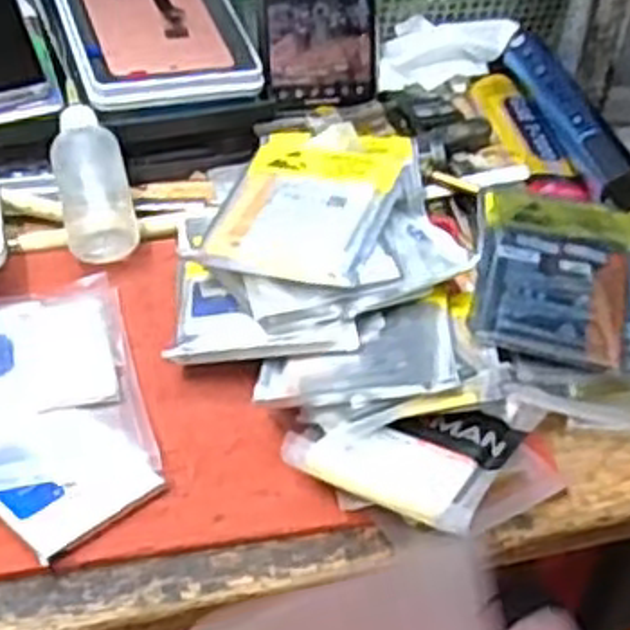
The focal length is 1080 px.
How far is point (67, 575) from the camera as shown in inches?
16.37

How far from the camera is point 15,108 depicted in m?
0.57

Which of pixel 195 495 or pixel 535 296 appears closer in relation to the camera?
pixel 195 495

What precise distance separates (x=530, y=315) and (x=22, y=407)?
0.23 meters

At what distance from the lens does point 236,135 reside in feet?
2.06

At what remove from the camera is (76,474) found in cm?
43.5

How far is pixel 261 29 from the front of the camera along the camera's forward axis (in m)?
0.65

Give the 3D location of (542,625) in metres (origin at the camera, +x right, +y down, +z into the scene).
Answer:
(0.057, 0.078, 0.270)

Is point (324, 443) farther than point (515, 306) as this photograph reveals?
No

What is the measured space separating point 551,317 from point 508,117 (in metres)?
0.20

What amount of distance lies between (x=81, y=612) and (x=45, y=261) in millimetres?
207

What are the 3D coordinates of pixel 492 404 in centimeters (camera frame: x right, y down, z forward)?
(7.5, 3.8, 45.9)

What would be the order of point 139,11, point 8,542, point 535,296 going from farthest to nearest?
1. point 139,11
2. point 535,296
3. point 8,542

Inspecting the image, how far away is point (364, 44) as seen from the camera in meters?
0.67

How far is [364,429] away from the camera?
44.7 cm

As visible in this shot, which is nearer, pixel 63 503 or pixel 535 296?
pixel 63 503

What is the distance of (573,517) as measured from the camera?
45.6cm

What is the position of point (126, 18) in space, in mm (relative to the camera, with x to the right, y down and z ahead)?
(-109, -171, 623)

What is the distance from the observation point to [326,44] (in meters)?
0.66

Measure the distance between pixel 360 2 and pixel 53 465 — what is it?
1.184 ft

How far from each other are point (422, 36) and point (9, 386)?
0.38m

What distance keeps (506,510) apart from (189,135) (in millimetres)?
291

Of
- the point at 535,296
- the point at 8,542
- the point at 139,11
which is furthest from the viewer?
the point at 139,11
